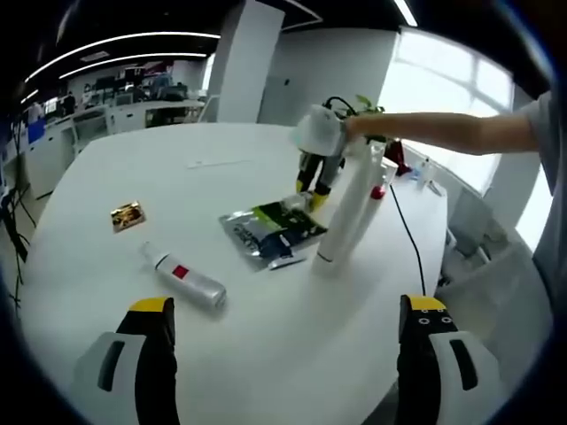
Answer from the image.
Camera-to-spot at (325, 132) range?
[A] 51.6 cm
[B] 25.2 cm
B
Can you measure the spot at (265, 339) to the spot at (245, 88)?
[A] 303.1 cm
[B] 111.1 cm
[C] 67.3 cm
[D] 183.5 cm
A
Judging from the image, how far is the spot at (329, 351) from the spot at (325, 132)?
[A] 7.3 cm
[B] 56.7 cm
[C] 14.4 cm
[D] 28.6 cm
D
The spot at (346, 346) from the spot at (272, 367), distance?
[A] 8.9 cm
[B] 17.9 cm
A
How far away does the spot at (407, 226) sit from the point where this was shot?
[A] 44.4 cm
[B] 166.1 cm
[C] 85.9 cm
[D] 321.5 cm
A
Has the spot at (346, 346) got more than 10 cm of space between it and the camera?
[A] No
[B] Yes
B
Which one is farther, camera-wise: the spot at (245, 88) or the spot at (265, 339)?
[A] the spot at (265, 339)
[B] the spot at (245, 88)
B
